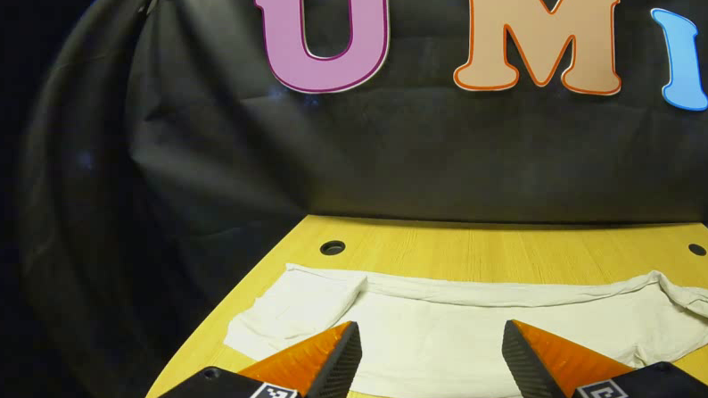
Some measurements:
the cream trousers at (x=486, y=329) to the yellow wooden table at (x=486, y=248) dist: 8 in
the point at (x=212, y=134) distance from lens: 25 in
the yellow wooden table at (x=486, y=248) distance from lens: 19 in
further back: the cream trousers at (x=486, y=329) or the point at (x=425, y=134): The point at (x=425, y=134)
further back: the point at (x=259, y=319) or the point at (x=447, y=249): The point at (x=447, y=249)
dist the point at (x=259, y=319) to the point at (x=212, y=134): 19 in
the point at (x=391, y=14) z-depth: 15 in
